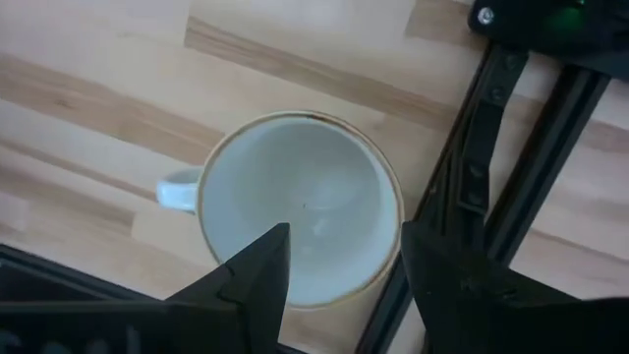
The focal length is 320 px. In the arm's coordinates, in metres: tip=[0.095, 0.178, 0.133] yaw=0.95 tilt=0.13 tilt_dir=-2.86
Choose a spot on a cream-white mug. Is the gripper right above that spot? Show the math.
Cream-white mug: at (302, 206)
Where the gripper would land: (348, 152)
Offset right in the image ~ -0.035 m
Offset up in the image ~ -0.042 m
Image right, in the arm's axes = (cos(yaw), sin(yaw)) = (cos(0.95), sin(0.95)) = (0.582, 0.813)
Image up, in the arm's axes = (-sin(yaw), cos(yaw)) = (-0.813, 0.582)
Move = offset right * image right + offset up * image up = -0.035 * (0.582, 0.813) + (-0.042) * (-0.813, 0.582) = (0.014, -0.053) m
Goal = tip + move = (0.095, 0.178) + (0.014, -0.053) = (0.109, 0.125) m
Length of the move = sqrt(0.014**2 + (-0.053)**2) = 0.055 m
Lined up (within 0.02 m)? 0.055 >= 0.02, so no
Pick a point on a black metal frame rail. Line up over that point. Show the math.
Black metal frame rail: at (462, 187)
Where the gripper would land: (348, 152)
Offset right in the image ~ 0.069 m
Offset up in the image ~ -0.011 m
Image right, in the arm's axes = (cos(yaw), sin(yaw)) = (cos(0.95), sin(0.95)) = (0.582, 0.813)
Image up, in the arm's axes = (-sin(yaw), cos(yaw)) = (-0.813, 0.582)
Move = offset right * image right + offset up * image up = 0.069 * (0.582, 0.813) + (-0.011) * (-0.813, 0.582) = (0.049, 0.050) m
Goal = tip + move = (0.095, 0.178) + (0.049, 0.050) = (0.144, 0.228) m
Length of the move = sqrt(0.049**2 + 0.050**2) = 0.070 m
Already lined up (within 0.02 m)? 0.070 >= 0.02, so no
